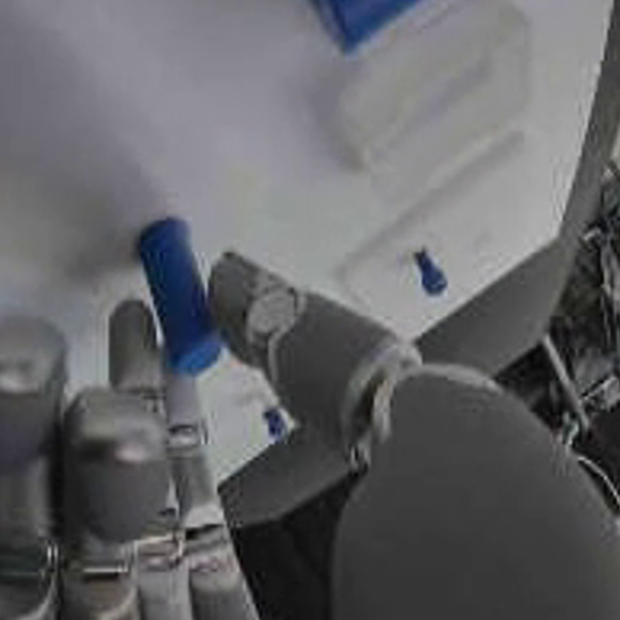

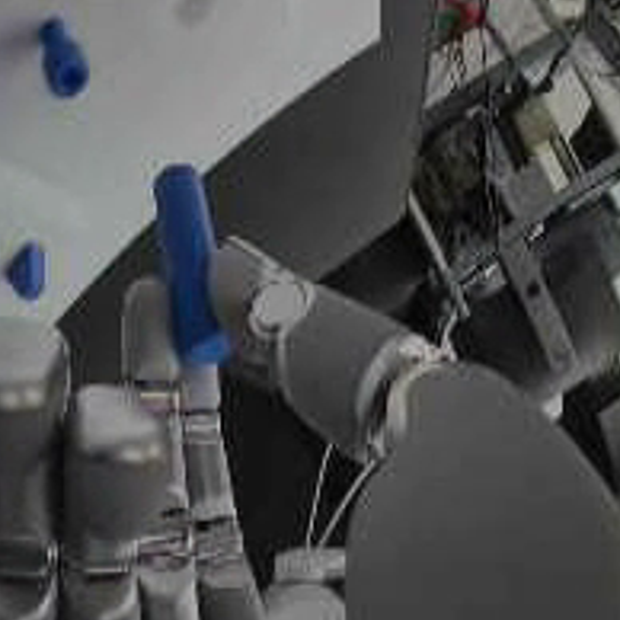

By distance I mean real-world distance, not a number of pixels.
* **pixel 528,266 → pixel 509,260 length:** 57 mm.
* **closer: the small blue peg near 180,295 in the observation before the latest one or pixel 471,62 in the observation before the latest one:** The small blue peg near 180,295 in the observation before the latest one.
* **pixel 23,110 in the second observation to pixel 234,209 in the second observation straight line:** 201 mm.
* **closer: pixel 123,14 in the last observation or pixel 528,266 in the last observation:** Pixel 123,14 in the last observation.
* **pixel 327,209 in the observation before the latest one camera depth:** 186 mm.
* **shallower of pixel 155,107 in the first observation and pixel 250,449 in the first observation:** Pixel 155,107 in the first observation.
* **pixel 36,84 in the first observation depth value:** 88 mm.
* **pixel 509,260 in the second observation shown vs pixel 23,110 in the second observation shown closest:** Pixel 23,110 in the second observation shown.
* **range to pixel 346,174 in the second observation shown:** 399 mm.
